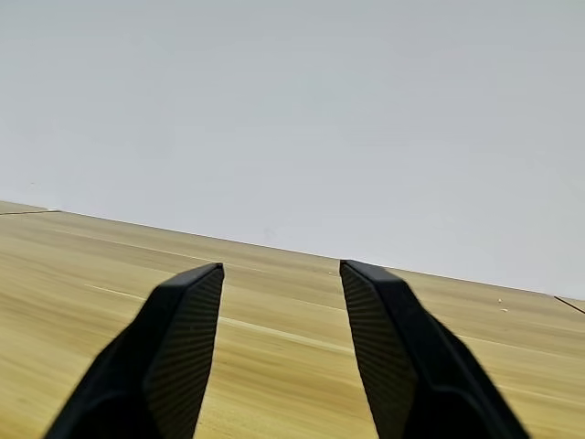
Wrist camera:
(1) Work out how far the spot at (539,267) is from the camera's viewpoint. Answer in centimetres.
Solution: 58 cm
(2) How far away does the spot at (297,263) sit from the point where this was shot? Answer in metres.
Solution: 0.64 m
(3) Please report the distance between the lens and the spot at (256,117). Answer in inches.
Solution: 25 in
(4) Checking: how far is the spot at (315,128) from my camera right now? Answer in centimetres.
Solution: 60 cm
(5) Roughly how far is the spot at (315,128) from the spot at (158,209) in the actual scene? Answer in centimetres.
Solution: 49 cm
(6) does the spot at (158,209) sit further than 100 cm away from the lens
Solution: no
